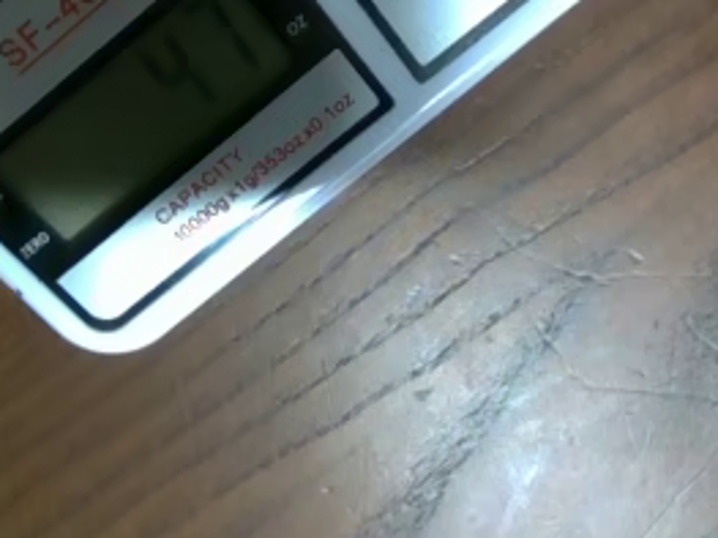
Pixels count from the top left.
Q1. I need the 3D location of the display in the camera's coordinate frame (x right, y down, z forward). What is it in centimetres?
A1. [-3.3, -2.7, 14.9]

